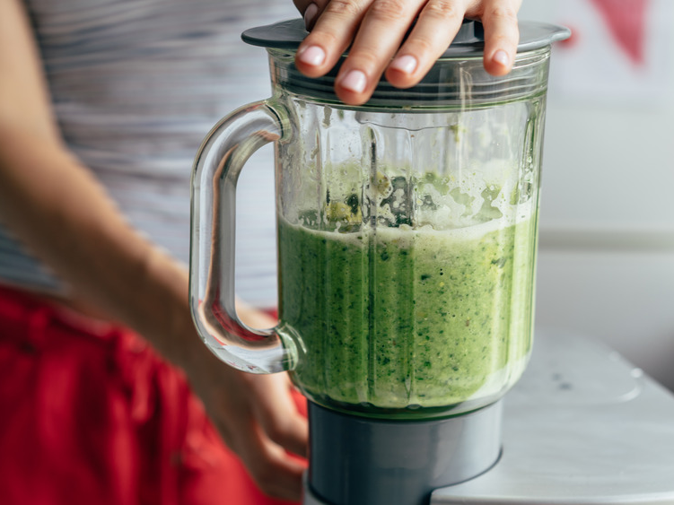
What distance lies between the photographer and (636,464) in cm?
48

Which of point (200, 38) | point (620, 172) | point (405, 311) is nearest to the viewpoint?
point (405, 311)

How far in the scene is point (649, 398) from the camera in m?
0.57

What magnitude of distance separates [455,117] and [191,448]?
1.55 ft

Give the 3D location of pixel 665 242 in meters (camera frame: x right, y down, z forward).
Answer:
(0.62, -0.02, 1.56)

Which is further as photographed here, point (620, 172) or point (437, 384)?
point (620, 172)

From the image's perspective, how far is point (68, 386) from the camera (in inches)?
31.3

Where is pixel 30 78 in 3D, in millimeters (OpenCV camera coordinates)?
(-282, -160, 772)

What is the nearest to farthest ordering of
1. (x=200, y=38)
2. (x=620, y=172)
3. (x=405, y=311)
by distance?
(x=405, y=311) < (x=200, y=38) < (x=620, y=172)

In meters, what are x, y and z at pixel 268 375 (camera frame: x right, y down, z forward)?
(-0.04, 0.08, 0.52)

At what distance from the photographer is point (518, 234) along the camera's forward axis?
43cm

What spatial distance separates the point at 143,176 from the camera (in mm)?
790

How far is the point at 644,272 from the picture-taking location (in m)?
1.58

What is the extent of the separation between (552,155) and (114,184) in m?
0.96

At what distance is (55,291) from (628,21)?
110 cm

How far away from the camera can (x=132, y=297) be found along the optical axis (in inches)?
23.1

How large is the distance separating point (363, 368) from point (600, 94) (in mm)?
1212

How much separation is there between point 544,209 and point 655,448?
1.11 m

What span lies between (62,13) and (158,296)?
1.14ft

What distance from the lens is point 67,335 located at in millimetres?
790

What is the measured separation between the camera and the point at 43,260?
679 millimetres

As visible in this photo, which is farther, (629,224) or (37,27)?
(629,224)

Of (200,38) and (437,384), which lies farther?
(200,38)
